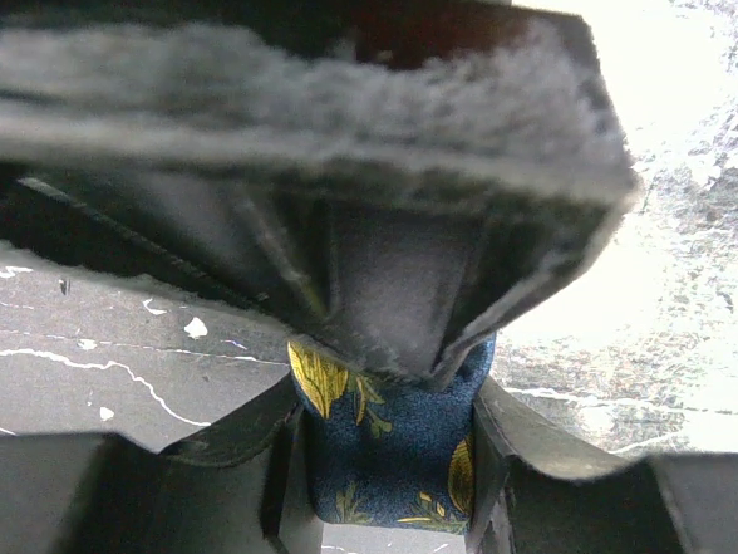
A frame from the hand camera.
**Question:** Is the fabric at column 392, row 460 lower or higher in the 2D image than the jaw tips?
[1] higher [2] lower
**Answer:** [2] lower

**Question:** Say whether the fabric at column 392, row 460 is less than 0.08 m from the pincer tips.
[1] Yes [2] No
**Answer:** [1] Yes

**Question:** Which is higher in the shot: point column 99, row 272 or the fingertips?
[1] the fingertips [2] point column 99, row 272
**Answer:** [2] point column 99, row 272

